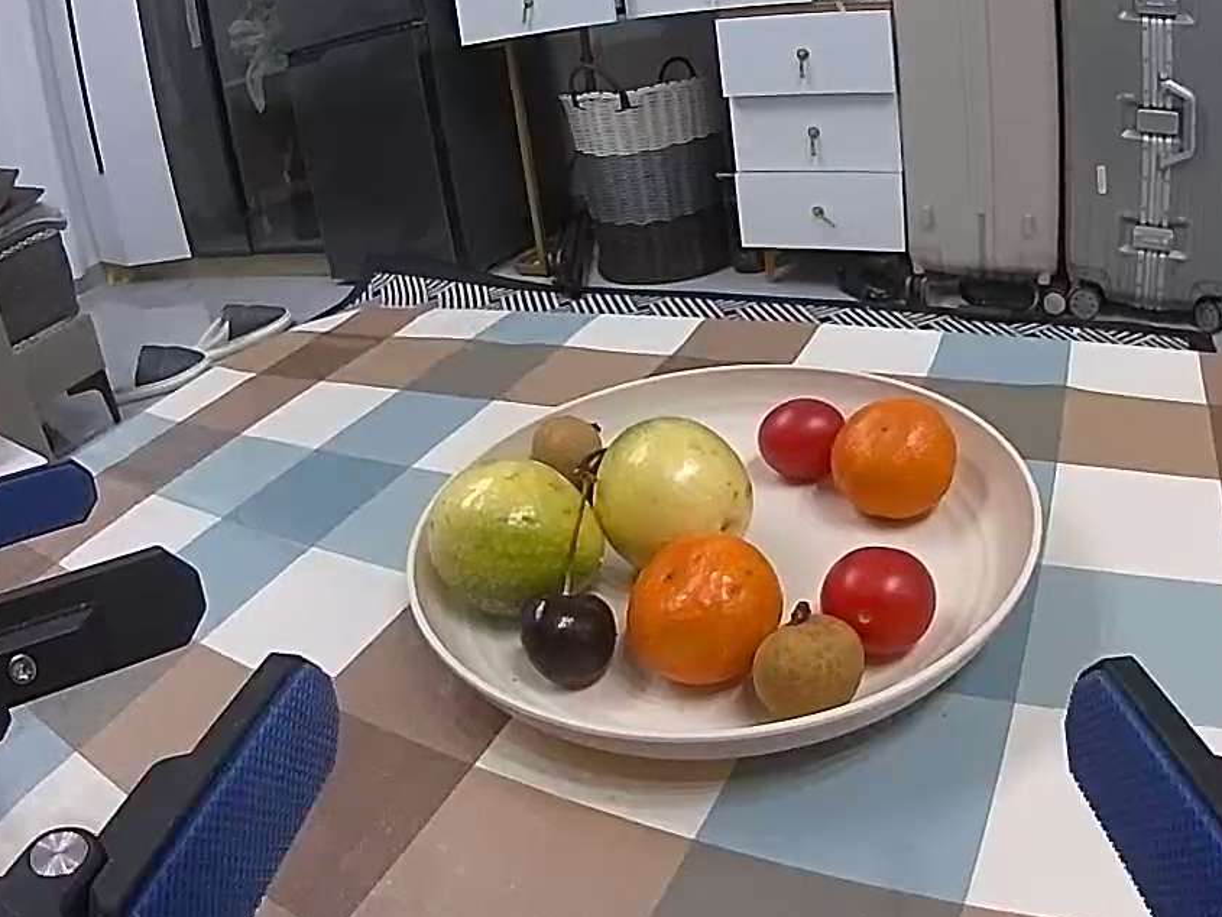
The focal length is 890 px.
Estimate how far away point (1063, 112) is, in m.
1.413
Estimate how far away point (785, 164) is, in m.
1.685
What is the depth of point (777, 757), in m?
0.214
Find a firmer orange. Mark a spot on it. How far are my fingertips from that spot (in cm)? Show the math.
Where the fingertips would meet: pixel (710, 665), depth ~ 12.9 cm
Firmer orange: pixel (705, 608), depth ~ 21.9 cm
Ahead = object depth - fingertip depth = 21.9 - 12.9 = 9.0 cm
Right of the fingertips ~ -0.1 cm
Down from the fingertips ~ 1.0 cm
Total distance = sqrt(ahead**2 + right**2 + down**2) = sqrt(9.0**2 + (-0.1)**2 + 1.0**2) = 9.1 cm
